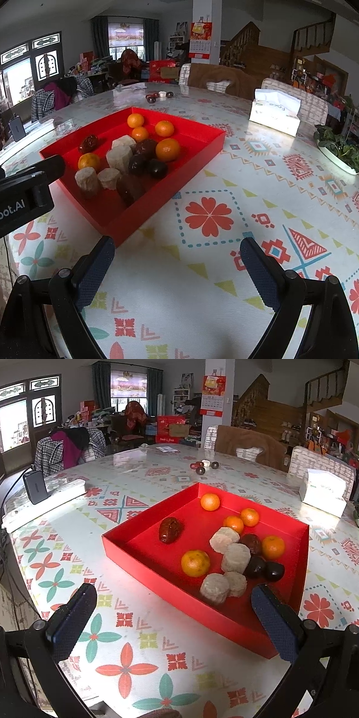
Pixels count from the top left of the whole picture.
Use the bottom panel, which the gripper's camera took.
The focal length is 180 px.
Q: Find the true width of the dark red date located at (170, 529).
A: About 3.2 cm
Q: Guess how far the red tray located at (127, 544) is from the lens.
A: About 25.4 cm
